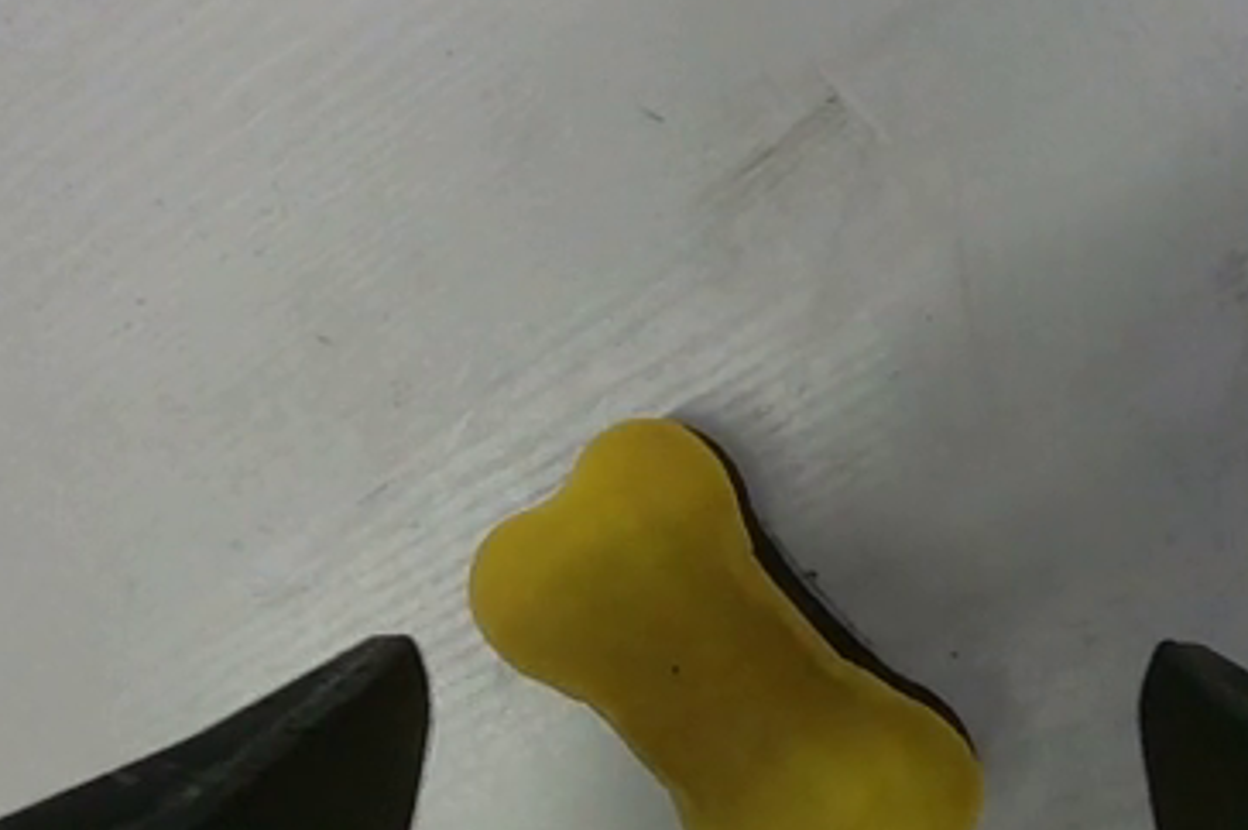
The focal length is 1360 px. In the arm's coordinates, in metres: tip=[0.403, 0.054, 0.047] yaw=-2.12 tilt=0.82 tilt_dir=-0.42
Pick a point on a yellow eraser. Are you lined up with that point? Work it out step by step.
Yellow eraser: at (636, 591)
Spot straight below the gripper: (792, 612)
Error right in the picture ≈ -0.020 m
Error up in the picture ≈ 0.003 m
Picture right, in the arm's axes = (cos(yaw), sin(yaw)) = (cos(-2.12), sin(-2.12)) = (-0.522, -0.853)
Picture up, in the arm's axes = (-sin(yaw), cos(yaw)) = (0.853, -0.522)
Move = error right · picture right + error up · picture up = -0.020 · (-0.522, -0.853) + 0.003 · (0.853, -0.522) = (0.013, 0.015) m
Goal = tip + move = (0.403, 0.054) + (0.013, 0.015) = (0.416, 0.069) m
Length of the move = √(0.013² + 0.015²) = 0.01985 m
Lined up (within 0.02 m)? 0.01985 < 0.02, so yes
